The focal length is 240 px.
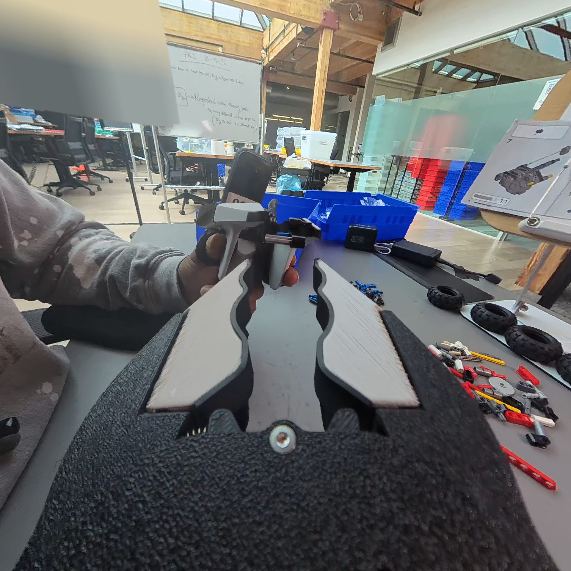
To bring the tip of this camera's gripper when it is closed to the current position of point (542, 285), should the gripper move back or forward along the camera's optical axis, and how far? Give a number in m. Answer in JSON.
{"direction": "forward", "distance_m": 1.794}

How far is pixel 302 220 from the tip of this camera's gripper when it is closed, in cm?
3.8

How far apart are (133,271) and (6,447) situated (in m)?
0.179

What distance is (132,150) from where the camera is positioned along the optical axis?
468.3 centimetres

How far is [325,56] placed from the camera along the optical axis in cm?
459.5

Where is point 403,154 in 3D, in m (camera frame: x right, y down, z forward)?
(2.369, -2.639, 4.825)

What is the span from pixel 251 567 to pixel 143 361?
0.057m

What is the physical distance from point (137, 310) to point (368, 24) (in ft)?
22.650

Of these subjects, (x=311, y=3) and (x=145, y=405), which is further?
(x=311, y=3)

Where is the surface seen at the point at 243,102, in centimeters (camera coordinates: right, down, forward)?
(-37.3, -161.0, 211.0)

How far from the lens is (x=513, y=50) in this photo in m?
3.045

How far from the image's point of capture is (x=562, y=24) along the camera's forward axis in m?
2.625

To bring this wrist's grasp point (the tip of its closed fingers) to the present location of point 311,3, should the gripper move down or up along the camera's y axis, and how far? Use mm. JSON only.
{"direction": "up", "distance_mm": 4963}

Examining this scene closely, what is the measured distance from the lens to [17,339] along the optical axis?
0.204 meters

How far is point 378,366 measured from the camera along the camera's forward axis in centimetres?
7.2

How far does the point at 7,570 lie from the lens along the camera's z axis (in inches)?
5.41

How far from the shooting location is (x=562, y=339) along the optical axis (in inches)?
14.00

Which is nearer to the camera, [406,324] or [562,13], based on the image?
[406,324]

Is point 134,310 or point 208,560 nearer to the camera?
point 208,560

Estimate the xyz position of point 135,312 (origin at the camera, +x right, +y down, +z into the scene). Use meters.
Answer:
(-0.196, 0.035, 0.312)

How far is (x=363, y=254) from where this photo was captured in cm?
61.2

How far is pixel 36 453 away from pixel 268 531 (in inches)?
10.18

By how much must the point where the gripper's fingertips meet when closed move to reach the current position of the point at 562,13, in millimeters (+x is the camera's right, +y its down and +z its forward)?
(2995, -2926, 2440)

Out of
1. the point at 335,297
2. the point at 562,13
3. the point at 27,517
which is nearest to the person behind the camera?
the point at 335,297

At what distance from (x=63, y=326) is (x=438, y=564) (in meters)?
0.390

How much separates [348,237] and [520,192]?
1.098 feet

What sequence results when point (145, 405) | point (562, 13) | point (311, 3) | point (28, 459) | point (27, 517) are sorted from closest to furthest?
point (145, 405) → point (27, 517) → point (28, 459) → point (562, 13) → point (311, 3)
